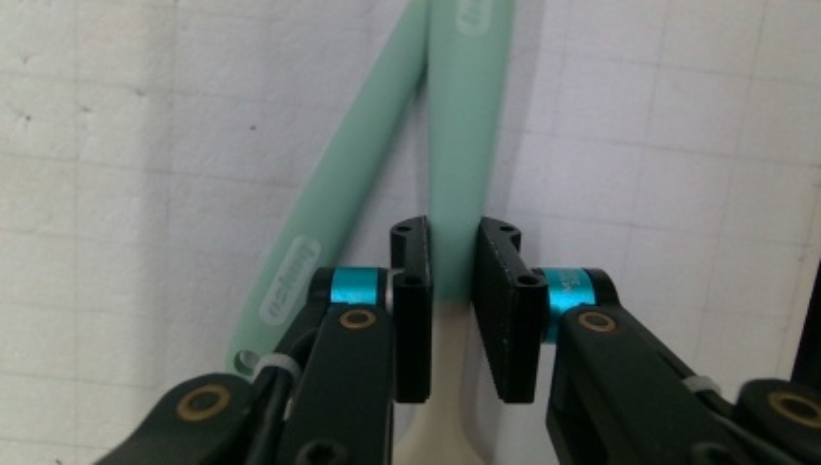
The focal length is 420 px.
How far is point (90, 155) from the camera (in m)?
0.11
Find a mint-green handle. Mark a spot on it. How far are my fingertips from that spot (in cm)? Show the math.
Where the fingertips would meet: pixel (446, 259), depth ≈ 11.4 cm
Mint-green handle: pixel (312, 239), depth ≈ 10.3 cm
Forward = object depth − fingertip depth = 10.3 − 11.4 = -1.1 cm
Right of the fingertips ≈ -3.4 cm
Down from the fingertips ≈ -0.6 cm
Distance = √(forward² + right² + down²) = √((-1.1)² + (-3.4)² + (-0.6)²) = 3.6 cm
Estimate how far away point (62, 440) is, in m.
0.12
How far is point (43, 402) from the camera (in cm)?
11.5
